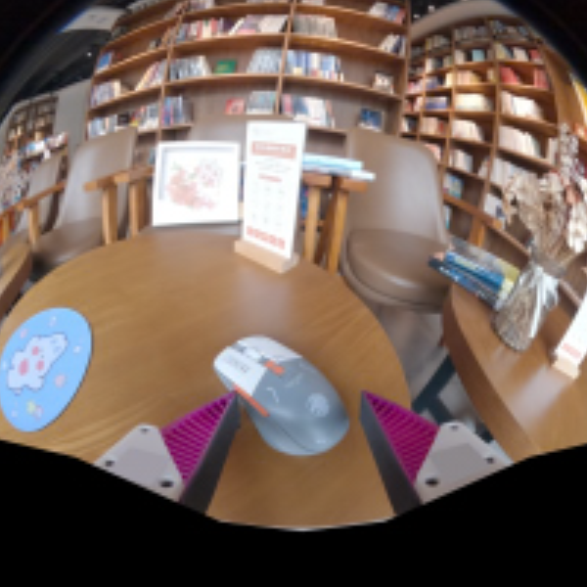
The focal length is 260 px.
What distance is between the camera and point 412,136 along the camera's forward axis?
2987 millimetres

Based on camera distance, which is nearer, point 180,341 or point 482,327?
point 180,341

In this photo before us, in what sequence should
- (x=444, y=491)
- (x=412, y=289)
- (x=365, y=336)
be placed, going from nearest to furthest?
(x=444, y=491), (x=365, y=336), (x=412, y=289)

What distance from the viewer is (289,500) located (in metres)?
0.135

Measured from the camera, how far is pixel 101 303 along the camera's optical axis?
0.274 metres

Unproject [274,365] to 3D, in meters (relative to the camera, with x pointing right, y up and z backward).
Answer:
(-0.015, -0.057, -0.198)

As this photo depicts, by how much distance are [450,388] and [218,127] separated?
1371 millimetres

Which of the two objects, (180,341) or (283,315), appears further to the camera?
(283,315)

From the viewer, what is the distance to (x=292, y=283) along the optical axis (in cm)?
36.2

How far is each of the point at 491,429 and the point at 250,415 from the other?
0.296 metres

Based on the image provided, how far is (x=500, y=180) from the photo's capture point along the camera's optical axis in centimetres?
143.3

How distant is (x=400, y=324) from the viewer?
49.34 inches

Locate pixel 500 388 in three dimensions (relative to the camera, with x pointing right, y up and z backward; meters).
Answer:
(0.255, -0.118, -0.221)

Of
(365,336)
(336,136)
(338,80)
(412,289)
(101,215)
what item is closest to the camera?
(365,336)

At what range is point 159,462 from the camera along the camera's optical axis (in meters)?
0.071

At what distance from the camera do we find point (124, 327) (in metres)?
0.249

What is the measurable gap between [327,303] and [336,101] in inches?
76.55

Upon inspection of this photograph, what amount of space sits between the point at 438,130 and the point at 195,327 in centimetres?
343.5

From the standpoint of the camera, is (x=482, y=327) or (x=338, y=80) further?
(x=338, y=80)

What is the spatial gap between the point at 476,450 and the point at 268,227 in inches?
14.53

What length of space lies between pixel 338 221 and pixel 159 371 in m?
0.604

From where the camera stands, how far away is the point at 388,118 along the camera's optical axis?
5.150ft

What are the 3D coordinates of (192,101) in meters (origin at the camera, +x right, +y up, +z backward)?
(-0.831, 1.549, -1.493)
